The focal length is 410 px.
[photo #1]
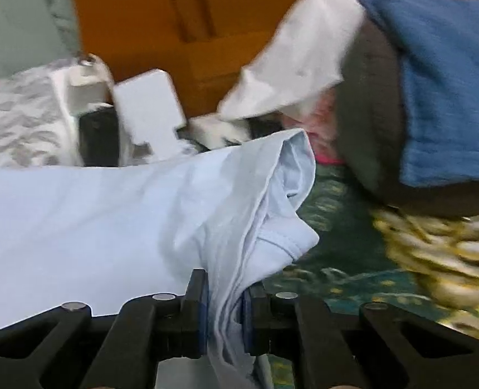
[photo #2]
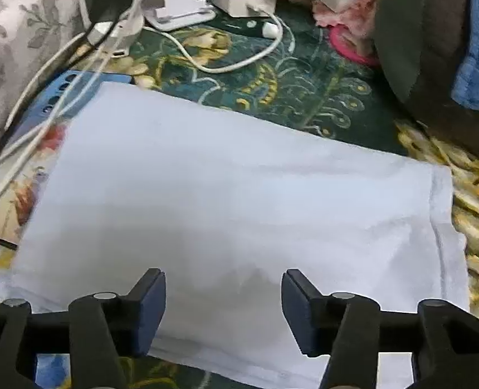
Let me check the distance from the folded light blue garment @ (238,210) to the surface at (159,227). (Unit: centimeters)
4.6
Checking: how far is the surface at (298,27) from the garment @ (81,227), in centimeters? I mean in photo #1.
32.0
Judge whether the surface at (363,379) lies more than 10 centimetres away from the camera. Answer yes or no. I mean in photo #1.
No
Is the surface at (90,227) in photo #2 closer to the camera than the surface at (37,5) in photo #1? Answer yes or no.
Yes
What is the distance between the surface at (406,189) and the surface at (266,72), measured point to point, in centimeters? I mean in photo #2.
16.1
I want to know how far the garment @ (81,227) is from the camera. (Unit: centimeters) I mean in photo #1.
18.1
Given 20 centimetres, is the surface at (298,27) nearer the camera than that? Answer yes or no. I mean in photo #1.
No
